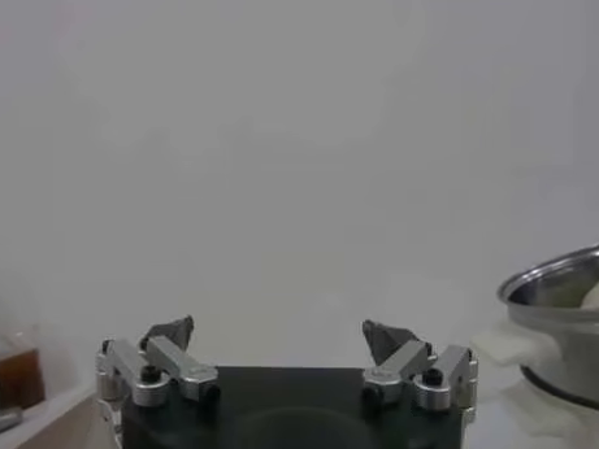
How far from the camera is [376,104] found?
733 millimetres

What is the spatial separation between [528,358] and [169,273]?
566mm

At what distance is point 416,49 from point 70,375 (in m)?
0.834

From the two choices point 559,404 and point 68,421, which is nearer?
point 559,404

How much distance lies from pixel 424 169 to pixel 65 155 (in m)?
0.646

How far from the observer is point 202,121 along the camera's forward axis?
0.754 m

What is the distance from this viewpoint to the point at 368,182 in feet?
2.393

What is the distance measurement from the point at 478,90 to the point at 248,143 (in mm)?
387

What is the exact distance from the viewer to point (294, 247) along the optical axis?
2.407 ft

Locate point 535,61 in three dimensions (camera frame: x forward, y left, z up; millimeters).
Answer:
(717, -375, 260)

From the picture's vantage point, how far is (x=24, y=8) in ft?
2.587

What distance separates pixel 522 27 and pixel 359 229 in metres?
0.415

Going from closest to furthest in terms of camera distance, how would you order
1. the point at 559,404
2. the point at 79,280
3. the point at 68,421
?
the point at 559,404, the point at 68,421, the point at 79,280

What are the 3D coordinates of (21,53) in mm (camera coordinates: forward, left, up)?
(785, 541, 333)

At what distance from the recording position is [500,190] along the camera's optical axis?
0.713 meters

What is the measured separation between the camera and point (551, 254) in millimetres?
706

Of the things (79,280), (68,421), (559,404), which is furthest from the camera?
(79,280)

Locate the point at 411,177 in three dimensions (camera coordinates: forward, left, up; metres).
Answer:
(0.725, -0.181, 0.078)

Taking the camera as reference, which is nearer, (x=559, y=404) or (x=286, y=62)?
(x=559, y=404)

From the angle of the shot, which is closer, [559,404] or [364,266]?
[559,404]

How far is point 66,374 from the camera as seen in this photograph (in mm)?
746

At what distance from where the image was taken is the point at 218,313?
2.419ft

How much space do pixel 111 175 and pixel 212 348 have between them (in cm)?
36.3
